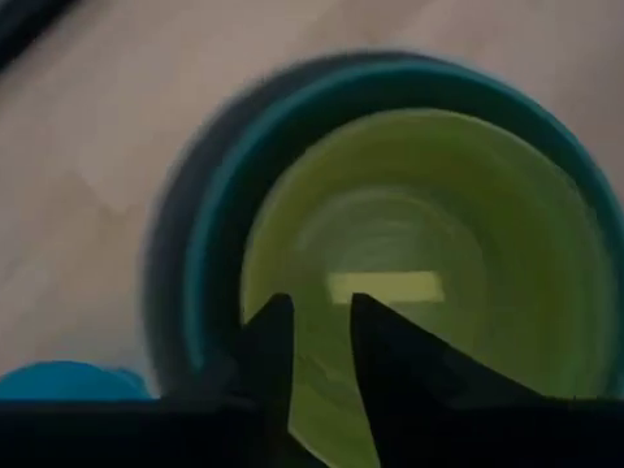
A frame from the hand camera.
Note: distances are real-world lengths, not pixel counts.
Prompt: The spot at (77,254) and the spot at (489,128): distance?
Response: That's roughly 0.233 metres.

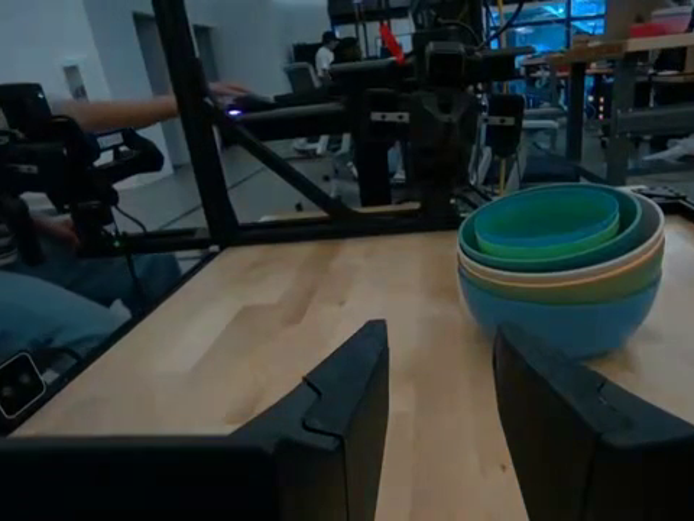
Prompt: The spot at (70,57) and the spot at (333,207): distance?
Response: That's roughly 4.798 metres.

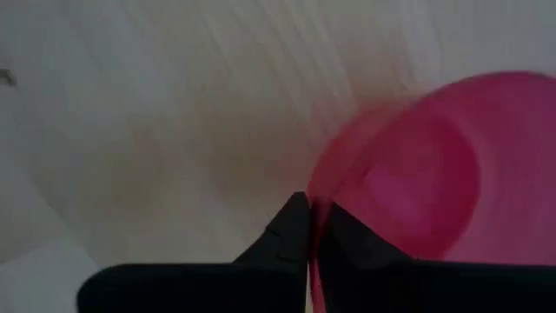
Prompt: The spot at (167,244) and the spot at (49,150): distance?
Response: That's roughly 0.057 metres.

